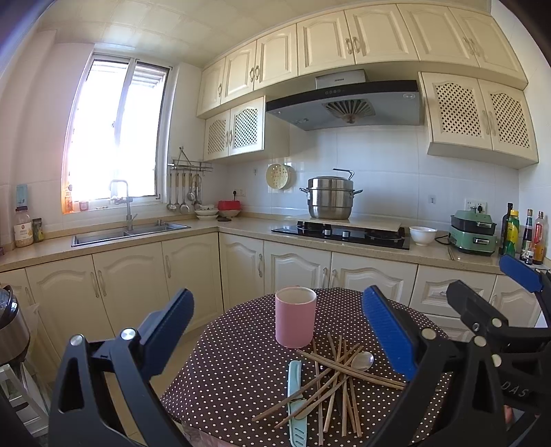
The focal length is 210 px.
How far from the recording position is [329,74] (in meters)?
1.003

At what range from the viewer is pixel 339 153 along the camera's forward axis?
1445 mm

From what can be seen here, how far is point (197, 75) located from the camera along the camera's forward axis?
5.244 feet

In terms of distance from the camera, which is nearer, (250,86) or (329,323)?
(329,323)

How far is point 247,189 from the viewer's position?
2.023 m

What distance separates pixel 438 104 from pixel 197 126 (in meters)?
1.946

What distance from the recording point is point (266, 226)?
1.450m

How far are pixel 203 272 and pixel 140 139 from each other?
1.258m

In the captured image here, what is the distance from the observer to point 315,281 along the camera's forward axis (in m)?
1.041

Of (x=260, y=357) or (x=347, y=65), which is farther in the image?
(x=347, y=65)

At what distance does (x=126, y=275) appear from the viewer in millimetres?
903

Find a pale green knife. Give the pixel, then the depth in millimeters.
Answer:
[297,403], 237 millimeters

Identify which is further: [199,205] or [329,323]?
[199,205]

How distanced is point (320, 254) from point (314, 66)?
111.3cm

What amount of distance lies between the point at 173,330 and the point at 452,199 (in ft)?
4.976

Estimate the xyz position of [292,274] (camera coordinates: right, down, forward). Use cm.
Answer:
(8.0, 23.5, 112.2)

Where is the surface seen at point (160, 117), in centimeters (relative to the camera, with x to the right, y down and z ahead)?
(-106.5, -102.7, 151.8)

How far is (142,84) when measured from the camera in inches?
50.40
